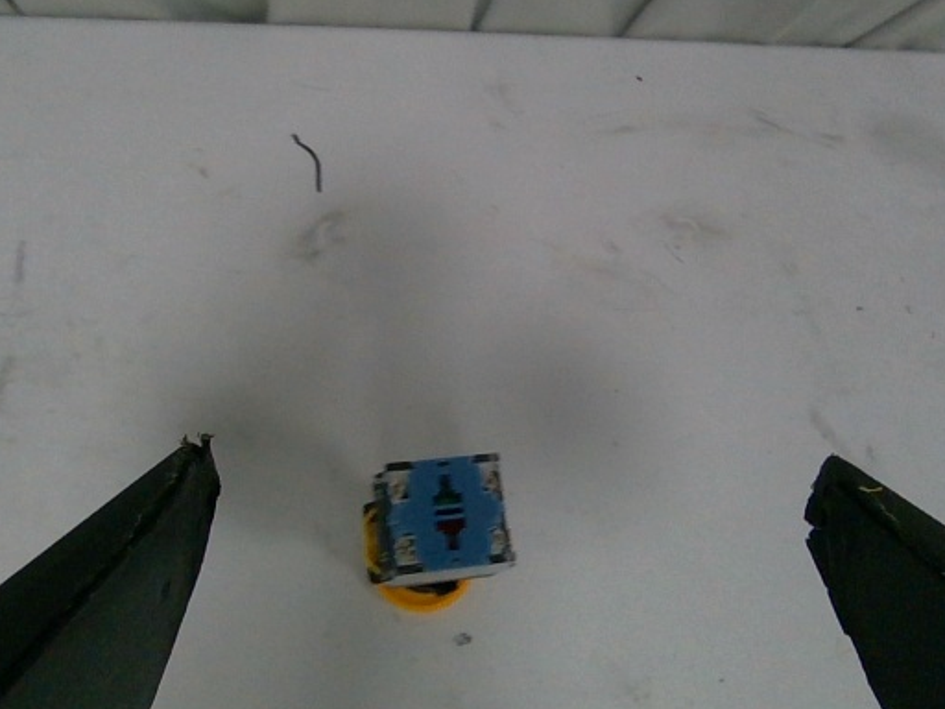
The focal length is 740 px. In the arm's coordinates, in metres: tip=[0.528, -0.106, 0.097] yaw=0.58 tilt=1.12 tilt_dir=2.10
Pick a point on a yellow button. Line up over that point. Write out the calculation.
Yellow button: pixel (443, 523)
Where the gripper would land: (390, 646)
Offset right in the image ≈ 0.006 m
Offset up in the image ≈ 0.019 m
Image right, in the arm's axes = (cos(yaw), sin(yaw)) = (cos(0.58), sin(0.58)) = (0.836, 0.548)
Image up, in the arm's axes = (-sin(yaw), cos(yaw)) = (-0.548, 0.836)
Move = offset right × image right + offset up × image up = 0.006 × (0.836, 0.548) + 0.019 × (-0.548, 0.836) = (-0.005, 0.019) m
Target = tip + move = (0.528, -0.106) + (-0.005, 0.019) = (0.523, -0.087) m
Distance to move = √((-0.005)² + 0.019²) = 0.01965 m
Lined up before the move (within 0.02 m)? 0.01965 < 0.02, so yes
